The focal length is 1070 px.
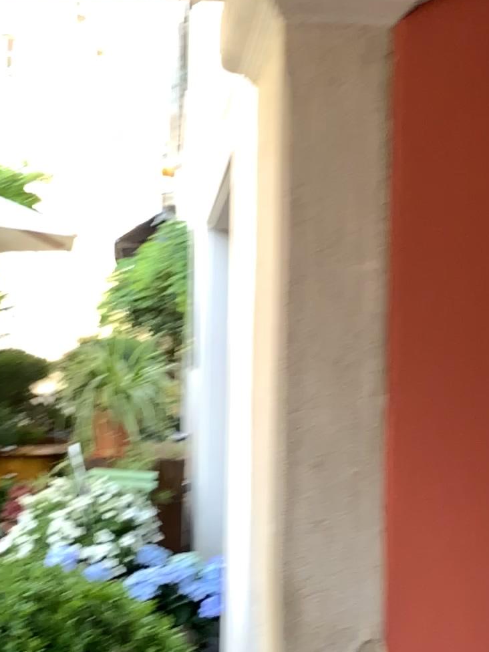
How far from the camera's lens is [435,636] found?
1.77m

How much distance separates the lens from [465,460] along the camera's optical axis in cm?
179

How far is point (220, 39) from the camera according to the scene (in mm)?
2143

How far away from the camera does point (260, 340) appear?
5.88 ft

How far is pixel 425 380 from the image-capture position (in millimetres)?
1787

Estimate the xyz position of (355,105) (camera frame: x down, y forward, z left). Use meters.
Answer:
(-0.37, 1.80, -0.18)

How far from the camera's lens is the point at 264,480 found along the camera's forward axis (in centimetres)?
177

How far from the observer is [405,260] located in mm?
1792

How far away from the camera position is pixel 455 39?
1803 mm

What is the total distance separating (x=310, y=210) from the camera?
1780mm
